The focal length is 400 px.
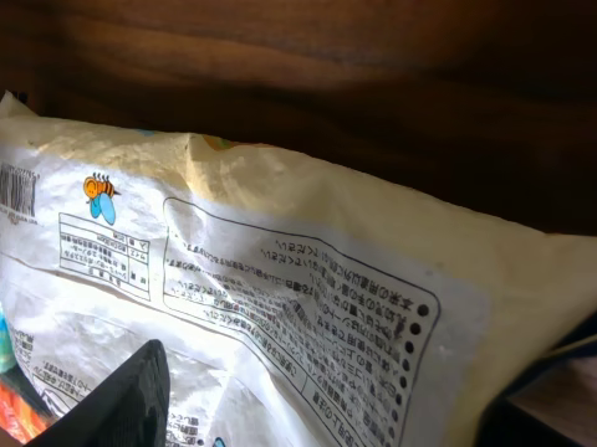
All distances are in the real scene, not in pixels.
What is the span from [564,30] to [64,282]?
0.533 ft

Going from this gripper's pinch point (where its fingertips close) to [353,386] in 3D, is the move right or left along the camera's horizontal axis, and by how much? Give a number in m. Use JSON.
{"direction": "right", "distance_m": 0.018}

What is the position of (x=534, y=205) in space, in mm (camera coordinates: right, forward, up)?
(59, 104, 5)

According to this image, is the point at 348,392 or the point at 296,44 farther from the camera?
the point at 296,44

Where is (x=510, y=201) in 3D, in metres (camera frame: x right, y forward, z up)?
(0.054, 0.106, 0.006)

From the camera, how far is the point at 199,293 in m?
0.113

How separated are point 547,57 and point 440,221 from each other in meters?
0.051

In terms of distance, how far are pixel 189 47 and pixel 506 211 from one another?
0.356 ft

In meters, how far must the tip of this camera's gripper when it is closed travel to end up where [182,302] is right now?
0.037

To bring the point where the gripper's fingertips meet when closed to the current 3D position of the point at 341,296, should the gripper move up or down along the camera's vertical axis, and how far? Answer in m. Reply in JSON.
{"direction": "up", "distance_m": 0.019}

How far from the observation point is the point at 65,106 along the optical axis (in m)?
0.166

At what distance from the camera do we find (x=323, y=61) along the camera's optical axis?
11.5 centimetres

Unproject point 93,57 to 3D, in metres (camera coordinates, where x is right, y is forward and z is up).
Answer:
(-0.080, 0.151, 0.065)

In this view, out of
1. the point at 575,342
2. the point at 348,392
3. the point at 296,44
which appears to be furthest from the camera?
the point at 296,44

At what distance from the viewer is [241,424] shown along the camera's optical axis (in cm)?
11.8

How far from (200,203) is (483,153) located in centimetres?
7.4

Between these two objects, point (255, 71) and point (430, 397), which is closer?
point (430, 397)

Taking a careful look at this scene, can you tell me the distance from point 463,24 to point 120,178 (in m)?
0.100

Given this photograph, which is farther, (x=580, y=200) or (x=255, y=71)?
(x=255, y=71)

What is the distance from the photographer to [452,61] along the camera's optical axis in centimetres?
10.2

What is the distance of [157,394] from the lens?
0.273 feet

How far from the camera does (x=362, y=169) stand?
12.0 centimetres

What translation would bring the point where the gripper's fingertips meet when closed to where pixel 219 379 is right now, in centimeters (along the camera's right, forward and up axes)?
(-1.7, 2.6, -1.3)

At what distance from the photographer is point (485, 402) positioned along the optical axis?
6.6cm

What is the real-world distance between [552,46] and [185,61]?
4.12 inches

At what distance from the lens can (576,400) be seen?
11.4 cm

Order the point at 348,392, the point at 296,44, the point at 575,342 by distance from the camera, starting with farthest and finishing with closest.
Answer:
the point at 296,44 > the point at 348,392 > the point at 575,342
